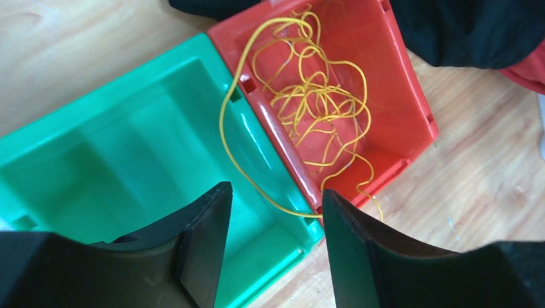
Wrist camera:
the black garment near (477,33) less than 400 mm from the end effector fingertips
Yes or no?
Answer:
Yes.
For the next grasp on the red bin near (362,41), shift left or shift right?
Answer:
right
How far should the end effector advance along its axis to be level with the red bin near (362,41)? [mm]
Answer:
119
